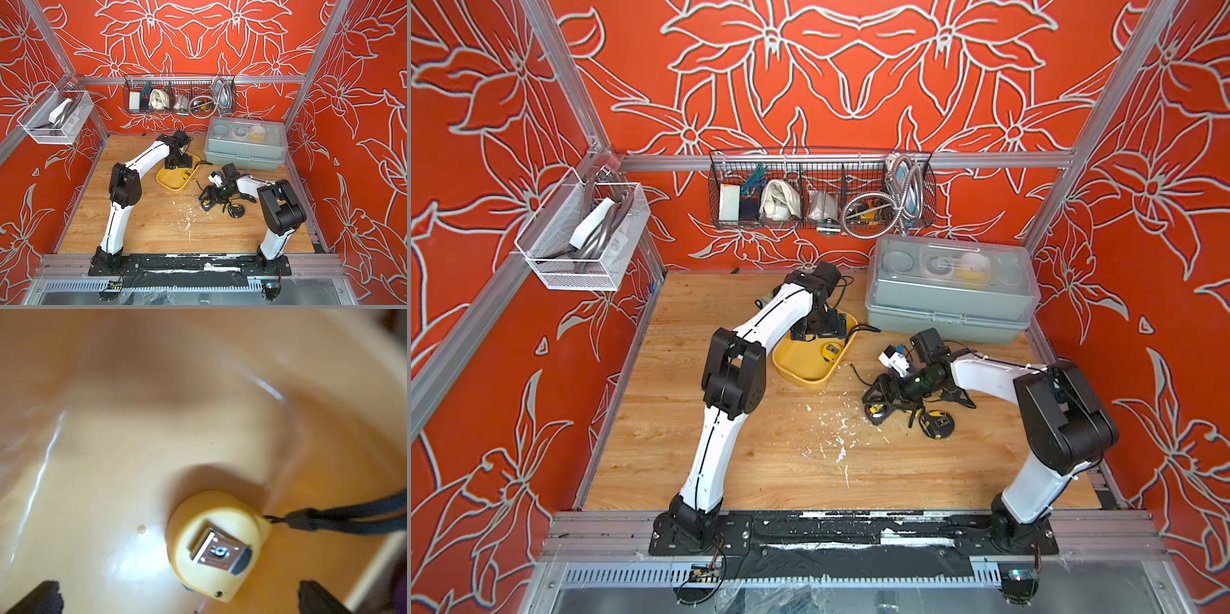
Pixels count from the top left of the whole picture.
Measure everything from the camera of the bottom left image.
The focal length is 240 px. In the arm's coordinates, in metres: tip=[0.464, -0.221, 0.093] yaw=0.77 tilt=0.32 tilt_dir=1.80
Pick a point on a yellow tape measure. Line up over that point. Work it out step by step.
Yellow tape measure: pixel (217, 544)
Where the gripper would land: (156, 520)
Gap right in the picture ≈ 0.033 m
Gap up in the picture ≈ -0.007 m
Picture right, in the arm's axes = (cos(yaw), sin(yaw)) = (cos(0.77), sin(0.77)) = (0.718, 0.696)
Picture up, in the arm's axes = (-sin(yaw), cos(yaw)) = (-0.696, 0.718)
Move = gap right × picture right + gap up × picture up = 0.033 × (0.718, 0.696) + (-0.007) × (-0.696, 0.718) = (0.029, 0.018) m
New position = tip + move = (0.464, -0.221) + (0.029, 0.018) = (0.493, -0.203) m
Distance to move = √(0.029² + 0.018²) = 0.034 m
Lined up already (within 0.02 m)? 0.034 ≥ 0.02, so no
